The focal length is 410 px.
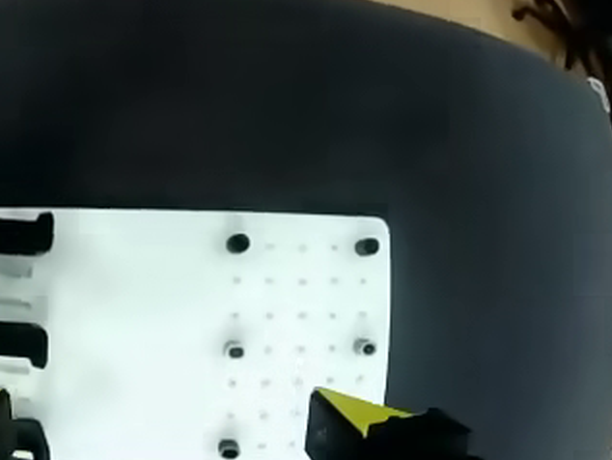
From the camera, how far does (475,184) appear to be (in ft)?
0.981

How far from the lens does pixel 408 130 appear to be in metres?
0.287

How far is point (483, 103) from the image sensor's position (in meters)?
0.318

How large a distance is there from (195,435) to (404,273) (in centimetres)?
16.5

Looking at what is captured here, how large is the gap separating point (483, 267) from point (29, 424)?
0.321 metres

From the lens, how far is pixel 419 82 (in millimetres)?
300

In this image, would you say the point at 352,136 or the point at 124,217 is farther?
the point at 352,136

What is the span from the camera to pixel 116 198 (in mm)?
221

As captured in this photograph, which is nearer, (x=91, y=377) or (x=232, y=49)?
(x=91, y=377)

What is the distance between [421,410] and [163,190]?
22.5 centimetres

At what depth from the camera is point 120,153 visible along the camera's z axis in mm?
226

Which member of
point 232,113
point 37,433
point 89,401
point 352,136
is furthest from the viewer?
point 352,136

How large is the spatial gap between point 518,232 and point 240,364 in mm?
243

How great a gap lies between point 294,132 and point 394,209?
0.083 metres

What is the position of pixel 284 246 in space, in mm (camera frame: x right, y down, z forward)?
(-13, 10, 242)

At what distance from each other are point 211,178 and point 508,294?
24.1 centimetres

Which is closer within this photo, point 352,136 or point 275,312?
point 275,312

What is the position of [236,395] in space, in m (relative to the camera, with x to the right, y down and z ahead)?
(-0.036, 0.095, 0.220)

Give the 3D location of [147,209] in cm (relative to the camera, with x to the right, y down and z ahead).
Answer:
(-9.1, -1.2, 22.5)

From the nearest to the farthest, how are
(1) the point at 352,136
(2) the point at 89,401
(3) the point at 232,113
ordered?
(2) the point at 89,401 < (3) the point at 232,113 < (1) the point at 352,136

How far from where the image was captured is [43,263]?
198 millimetres

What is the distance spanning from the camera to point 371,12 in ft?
0.989

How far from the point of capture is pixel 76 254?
0.205 metres
